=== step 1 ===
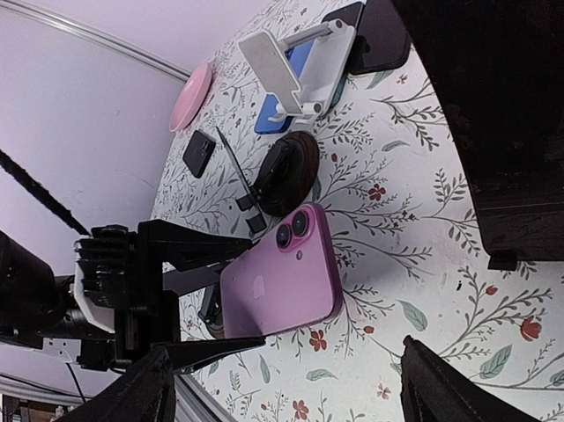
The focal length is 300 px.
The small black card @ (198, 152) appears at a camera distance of 53.6 cm.
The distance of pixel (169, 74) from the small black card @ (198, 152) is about 48.1 cm.
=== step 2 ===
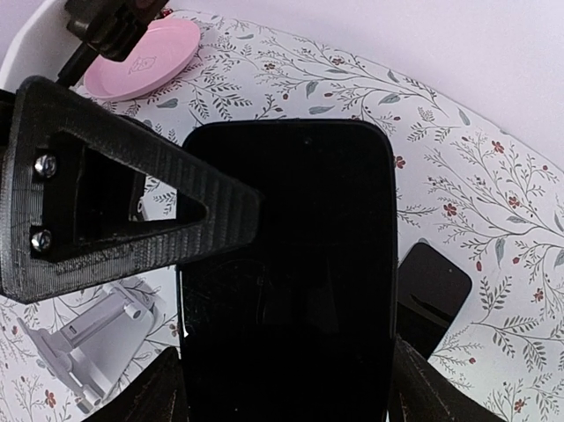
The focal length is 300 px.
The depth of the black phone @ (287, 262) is 8.8 cm.
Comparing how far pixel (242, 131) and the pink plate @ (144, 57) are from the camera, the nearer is pixel (242, 131).
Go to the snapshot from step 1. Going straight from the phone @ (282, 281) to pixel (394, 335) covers 8.1 cm.
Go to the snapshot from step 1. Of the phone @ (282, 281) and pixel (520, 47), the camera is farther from the phone @ (282, 281).
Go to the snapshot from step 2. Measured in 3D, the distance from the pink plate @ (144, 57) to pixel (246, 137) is 43.9 cm.
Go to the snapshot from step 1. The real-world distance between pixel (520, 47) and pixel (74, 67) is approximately 96.0 cm.
